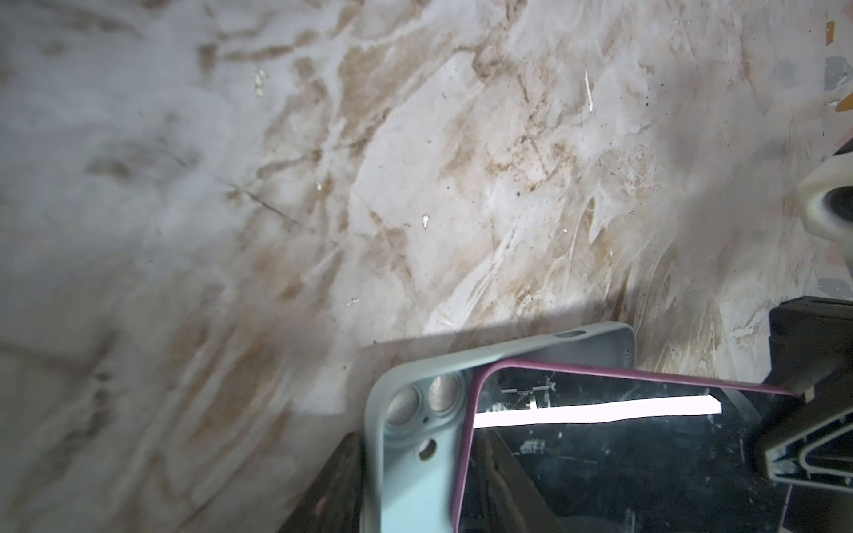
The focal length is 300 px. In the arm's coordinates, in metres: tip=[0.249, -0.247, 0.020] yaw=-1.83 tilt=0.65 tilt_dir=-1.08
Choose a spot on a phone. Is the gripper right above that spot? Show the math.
Phone: pixel (591, 448)
Spot straight below the gripper: (412, 447)
Error right in the image ~ 0.066 m
Error up in the image ~ -0.010 m
Image right, in the arm's axes = (cos(yaw), sin(yaw)) = (cos(-1.83), sin(-1.83)) = (-0.256, -0.967)
Image up, in the arm's axes = (-sin(yaw), cos(yaw)) = (0.967, -0.256)
Move = error right * image right + error up * image up = 0.066 * (-0.256, -0.967) + (-0.010) * (0.967, -0.256) = (-0.027, -0.061) m
Target = tip + move = (0.249, -0.247) + (-0.027, -0.061) = (0.222, -0.308) m
Distance to move = sqrt((-0.027)**2 + (-0.061)**2) = 0.067 m
Lined up (within 0.02 m)? 0.067 >= 0.02, so no
